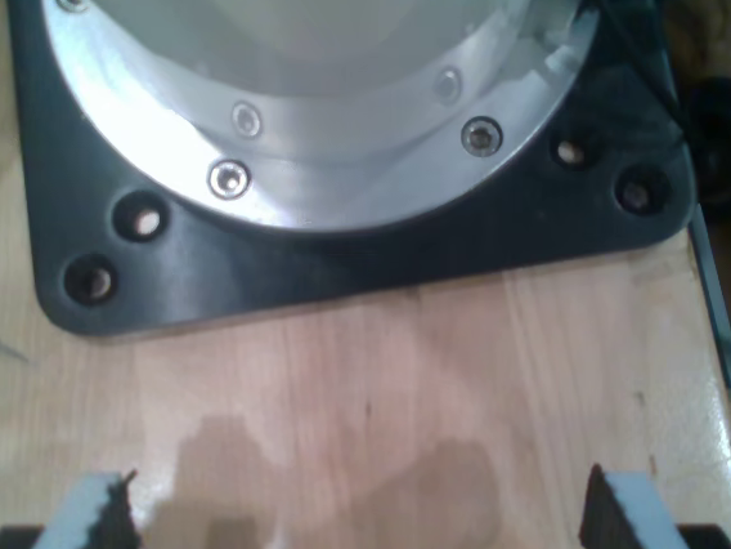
Q: What distance separates the spot at pixel [207, 12] from the camera (millimetres)? Number only.
A: 84
Q: If you measured straight from the spot at pixel [573, 170] to the black base plate at [353, 255] with a ruler, what would you get (millimetres)? Number only.
A: 51
Q: Taking depth into account, what's the distance between the spot at pixel [663, 380] and the spot at pixel [386, 34] (millimetres)? Number only.
A: 109
Q: Now find how far the spot at pixel [222, 219] is from the spot at pixel [89, 54]. Use millimetres. Number only.
A: 46
Q: Distance between the spot at pixel [207, 12] and the spot at pixel [556, 535] please
Use millimetres. Number only.
A: 128
Q: Does the spot at pixel [663, 380] appear closer to the camera than the spot at pixel [386, 34] in this picture?
A: nope
Q: From the camera, how far is the black base plate at [353, 255] (millimetres)? Number only.
A: 159
Q: Camera distance of the spot at pixel [573, 170] (millimetres)? Number only.
A: 166
